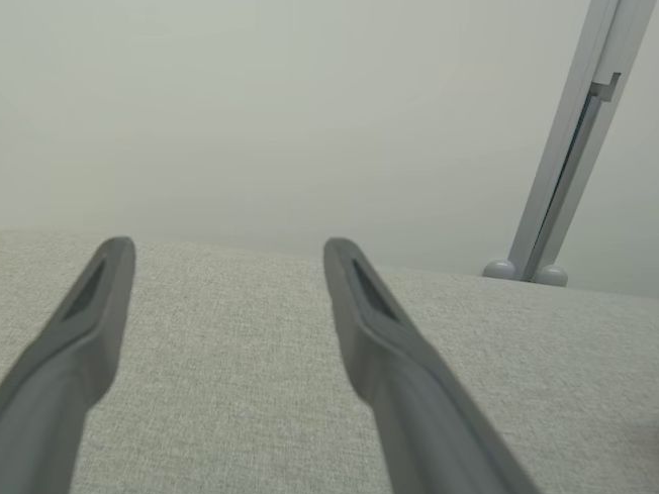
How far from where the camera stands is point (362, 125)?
65.4 cm

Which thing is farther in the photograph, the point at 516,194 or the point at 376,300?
the point at 516,194

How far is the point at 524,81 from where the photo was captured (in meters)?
0.629

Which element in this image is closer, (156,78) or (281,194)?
(156,78)

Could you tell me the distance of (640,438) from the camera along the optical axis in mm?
284

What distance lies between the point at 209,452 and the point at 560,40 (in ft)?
1.967

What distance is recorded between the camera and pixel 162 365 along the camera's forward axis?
27.8 centimetres

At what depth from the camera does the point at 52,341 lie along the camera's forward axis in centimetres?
7.1

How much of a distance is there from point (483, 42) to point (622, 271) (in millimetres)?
381

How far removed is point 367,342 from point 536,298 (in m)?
0.372

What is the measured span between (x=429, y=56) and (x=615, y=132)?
0.823 feet

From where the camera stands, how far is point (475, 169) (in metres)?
0.682

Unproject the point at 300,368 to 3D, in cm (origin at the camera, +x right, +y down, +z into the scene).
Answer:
(-1.7, 7.1, 29.3)

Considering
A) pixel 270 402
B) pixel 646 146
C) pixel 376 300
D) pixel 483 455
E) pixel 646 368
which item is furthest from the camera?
pixel 646 146

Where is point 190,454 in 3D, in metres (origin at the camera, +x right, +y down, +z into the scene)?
(-0.065, 0.098, 0.230)

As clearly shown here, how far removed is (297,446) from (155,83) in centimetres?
54.1

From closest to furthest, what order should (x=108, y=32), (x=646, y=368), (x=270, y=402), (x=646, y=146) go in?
1. (x=270, y=402)
2. (x=646, y=368)
3. (x=108, y=32)
4. (x=646, y=146)

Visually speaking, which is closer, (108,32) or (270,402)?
(270,402)

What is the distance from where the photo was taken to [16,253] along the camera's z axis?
38.0 centimetres

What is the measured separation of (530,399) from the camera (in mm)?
299

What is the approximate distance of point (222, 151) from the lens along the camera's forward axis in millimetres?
671

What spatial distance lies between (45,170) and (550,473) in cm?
71.5

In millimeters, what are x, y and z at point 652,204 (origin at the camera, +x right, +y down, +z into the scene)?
(414, -57, 707)
